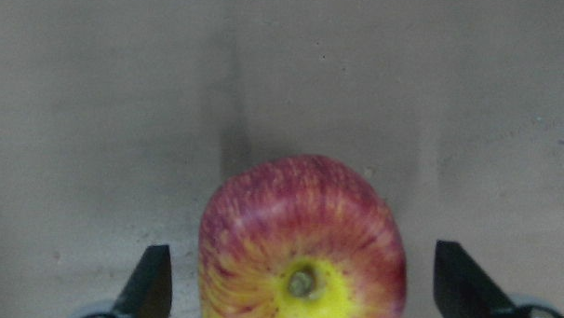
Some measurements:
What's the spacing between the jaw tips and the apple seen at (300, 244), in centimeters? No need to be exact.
4 cm
